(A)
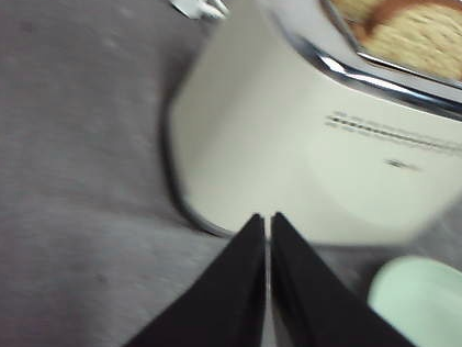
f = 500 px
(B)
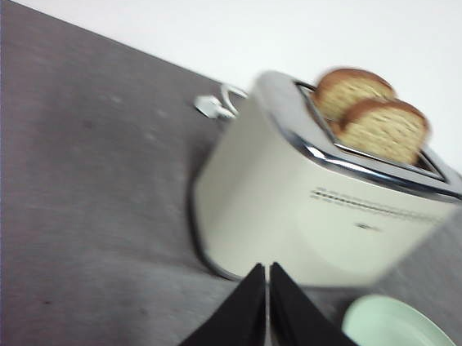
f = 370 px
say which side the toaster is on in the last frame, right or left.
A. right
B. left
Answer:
A
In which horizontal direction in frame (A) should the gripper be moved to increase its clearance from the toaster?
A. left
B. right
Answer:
A
